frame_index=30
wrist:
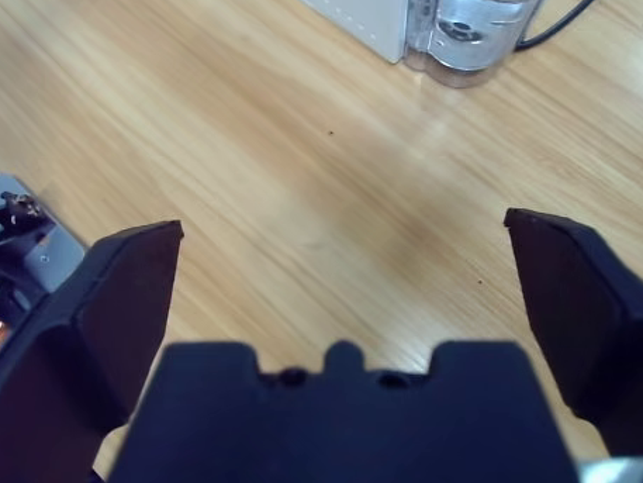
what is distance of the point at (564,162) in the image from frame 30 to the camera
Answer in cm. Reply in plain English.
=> The point at (564,162) in the image from frame 30 sits about 30.2 cm away.
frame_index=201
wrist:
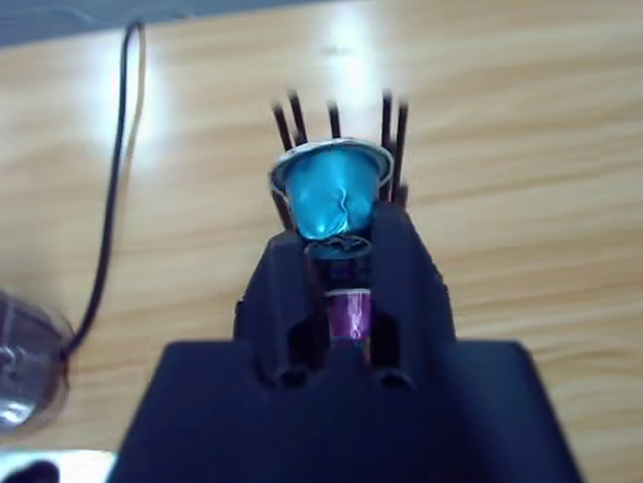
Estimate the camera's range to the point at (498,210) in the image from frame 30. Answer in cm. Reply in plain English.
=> Close to 30.3 cm.
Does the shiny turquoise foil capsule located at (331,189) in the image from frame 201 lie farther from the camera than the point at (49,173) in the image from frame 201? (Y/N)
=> N
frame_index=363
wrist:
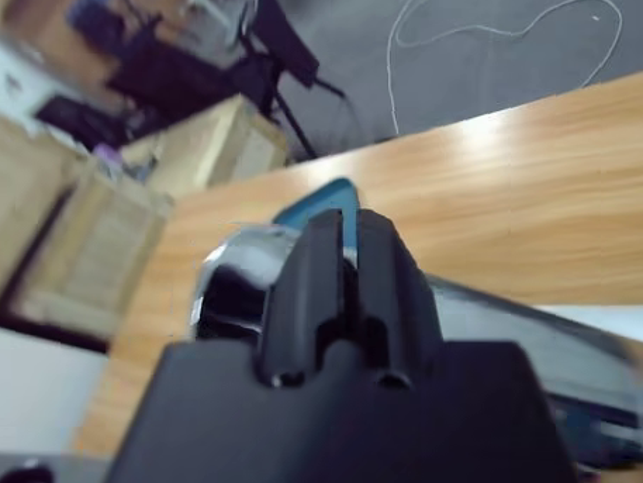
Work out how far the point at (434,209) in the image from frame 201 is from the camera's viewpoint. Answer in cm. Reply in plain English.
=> I'd estimate 35.3 cm.
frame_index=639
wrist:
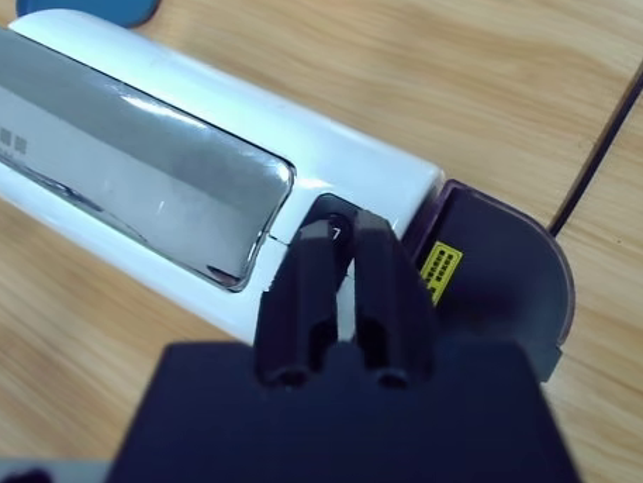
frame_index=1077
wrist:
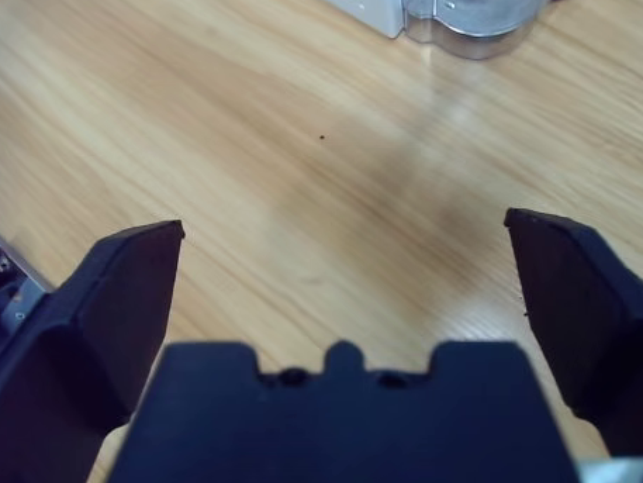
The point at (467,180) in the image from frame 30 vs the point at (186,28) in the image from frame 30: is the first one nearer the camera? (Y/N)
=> Y
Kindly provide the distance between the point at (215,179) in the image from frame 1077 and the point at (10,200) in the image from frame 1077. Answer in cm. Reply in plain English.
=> approx 16.8 cm
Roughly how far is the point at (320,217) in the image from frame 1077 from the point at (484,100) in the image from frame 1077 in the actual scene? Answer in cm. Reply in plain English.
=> ~12.1 cm
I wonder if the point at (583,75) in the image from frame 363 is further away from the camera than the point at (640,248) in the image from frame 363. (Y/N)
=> Y
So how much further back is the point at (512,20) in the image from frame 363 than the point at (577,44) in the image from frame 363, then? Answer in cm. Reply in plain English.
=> 25.0 cm farther.
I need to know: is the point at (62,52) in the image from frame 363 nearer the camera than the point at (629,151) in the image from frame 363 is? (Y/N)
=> N
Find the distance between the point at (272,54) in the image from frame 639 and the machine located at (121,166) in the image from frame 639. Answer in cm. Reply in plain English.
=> I get 27.4 cm.
